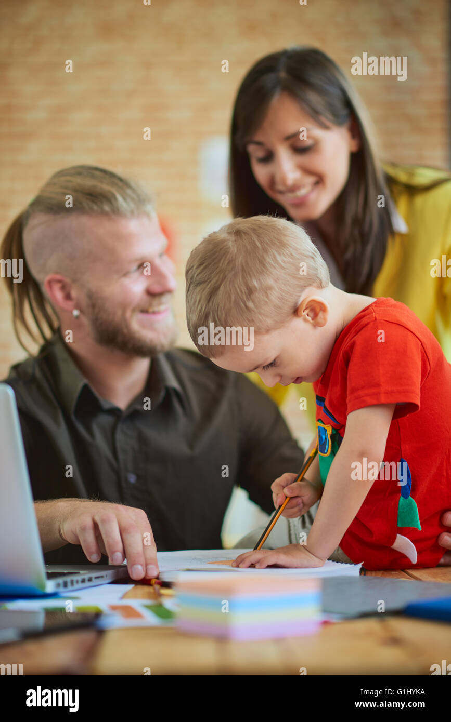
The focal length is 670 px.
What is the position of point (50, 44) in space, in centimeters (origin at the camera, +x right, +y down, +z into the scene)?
(-102, -184, 390)

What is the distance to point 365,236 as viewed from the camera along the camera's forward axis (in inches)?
68.7

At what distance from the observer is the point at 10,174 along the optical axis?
390 cm

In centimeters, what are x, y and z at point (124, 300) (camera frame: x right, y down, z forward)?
(-25, -15, 166)

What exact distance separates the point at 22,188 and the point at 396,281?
9.23ft

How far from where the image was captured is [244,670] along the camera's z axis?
17.2 inches

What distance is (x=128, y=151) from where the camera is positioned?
155 inches

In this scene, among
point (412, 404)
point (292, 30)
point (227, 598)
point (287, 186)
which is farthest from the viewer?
point (292, 30)

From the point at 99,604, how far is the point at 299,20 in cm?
389

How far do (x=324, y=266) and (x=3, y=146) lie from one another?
3.41 meters

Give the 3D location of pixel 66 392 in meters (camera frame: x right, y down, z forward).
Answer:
(-0.38, 0.08, 1.61)

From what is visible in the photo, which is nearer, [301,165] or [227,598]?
[227,598]

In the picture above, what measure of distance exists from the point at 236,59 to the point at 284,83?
7.84ft

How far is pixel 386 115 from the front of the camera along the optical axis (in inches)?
153

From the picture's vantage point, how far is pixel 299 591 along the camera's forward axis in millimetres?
554

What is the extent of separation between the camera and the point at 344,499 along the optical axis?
0.87 metres

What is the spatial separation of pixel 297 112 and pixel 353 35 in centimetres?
252

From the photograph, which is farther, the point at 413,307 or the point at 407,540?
the point at 413,307

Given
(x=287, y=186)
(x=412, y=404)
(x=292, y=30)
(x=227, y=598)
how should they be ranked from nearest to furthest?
(x=227, y=598), (x=412, y=404), (x=287, y=186), (x=292, y=30)

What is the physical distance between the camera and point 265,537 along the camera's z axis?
3.37 feet

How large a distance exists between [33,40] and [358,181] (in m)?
2.92

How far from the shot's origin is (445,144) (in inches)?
151

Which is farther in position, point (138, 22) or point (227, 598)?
point (138, 22)
